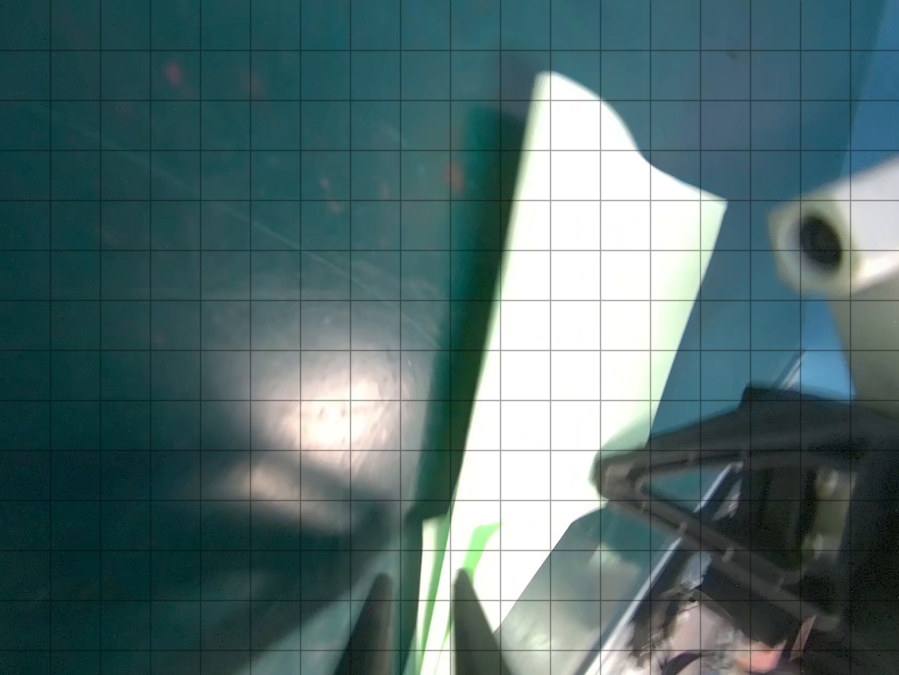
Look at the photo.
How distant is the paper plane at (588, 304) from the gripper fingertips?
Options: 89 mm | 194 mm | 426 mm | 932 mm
89 mm

